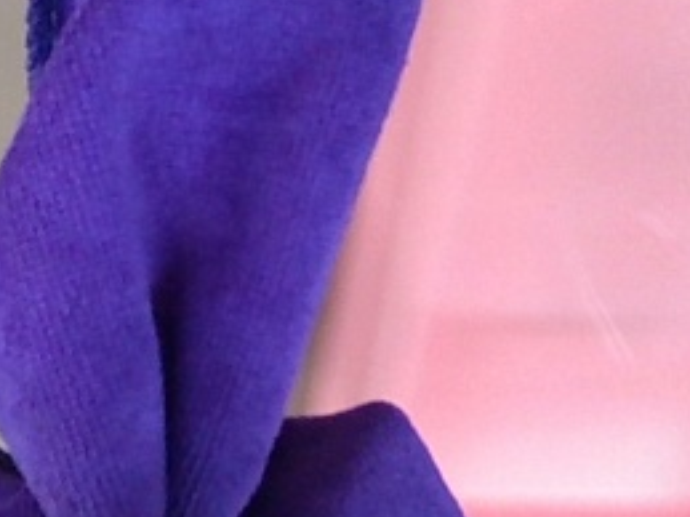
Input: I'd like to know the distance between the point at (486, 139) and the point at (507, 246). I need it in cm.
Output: 4.5 cm
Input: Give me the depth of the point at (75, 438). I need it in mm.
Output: 155 mm
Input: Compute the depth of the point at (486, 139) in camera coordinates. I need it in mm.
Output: 351 mm
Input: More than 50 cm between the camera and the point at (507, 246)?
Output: nope
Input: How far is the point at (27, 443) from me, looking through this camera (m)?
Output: 0.156 m
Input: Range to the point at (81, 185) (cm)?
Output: 16.2 cm
